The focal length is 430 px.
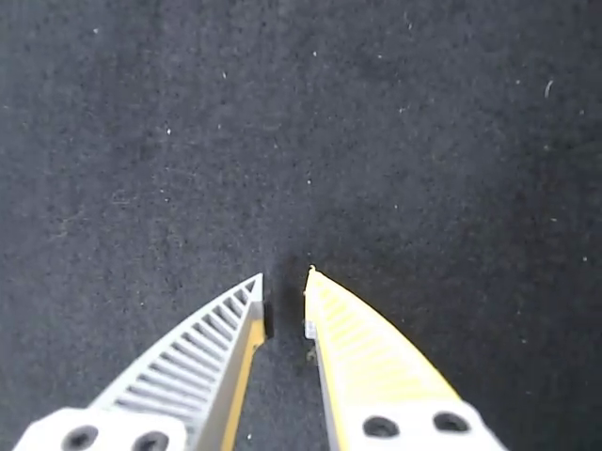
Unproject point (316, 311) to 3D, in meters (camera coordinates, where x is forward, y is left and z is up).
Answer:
(0.107, -0.006, -0.023)

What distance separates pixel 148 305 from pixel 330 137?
75 millimetres

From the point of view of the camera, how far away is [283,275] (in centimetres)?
12.5

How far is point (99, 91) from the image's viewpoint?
128 millimetres

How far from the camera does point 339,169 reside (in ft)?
0.396

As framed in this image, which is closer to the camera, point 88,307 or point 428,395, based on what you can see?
point 428,395

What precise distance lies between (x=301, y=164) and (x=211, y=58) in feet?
0.132

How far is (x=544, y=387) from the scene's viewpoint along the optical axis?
118 mm

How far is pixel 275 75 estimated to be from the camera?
121 millimetres

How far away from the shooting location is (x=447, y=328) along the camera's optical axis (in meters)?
0.120

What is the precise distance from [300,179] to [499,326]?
6.8cm

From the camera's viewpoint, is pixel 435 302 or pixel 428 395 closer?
pixel 428 395

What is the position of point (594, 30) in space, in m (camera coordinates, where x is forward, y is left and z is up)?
(0.109, -0.078, 0.049)

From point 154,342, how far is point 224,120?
0.233 feet

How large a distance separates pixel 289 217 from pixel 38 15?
97mm

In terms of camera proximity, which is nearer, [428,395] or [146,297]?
[428,395]

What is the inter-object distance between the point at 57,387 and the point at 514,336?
0.140 m

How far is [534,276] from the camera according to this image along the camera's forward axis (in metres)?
0.116

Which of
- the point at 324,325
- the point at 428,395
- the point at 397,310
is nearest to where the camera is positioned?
the point at 428,395

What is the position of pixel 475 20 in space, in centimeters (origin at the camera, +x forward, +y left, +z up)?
(11.3, -4.9, 5.3)

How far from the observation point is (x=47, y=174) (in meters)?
0.132

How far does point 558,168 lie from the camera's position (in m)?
0.113

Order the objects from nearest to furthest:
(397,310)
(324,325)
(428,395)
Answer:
1. (428,395)
2. (324,325)
3. (397,310)
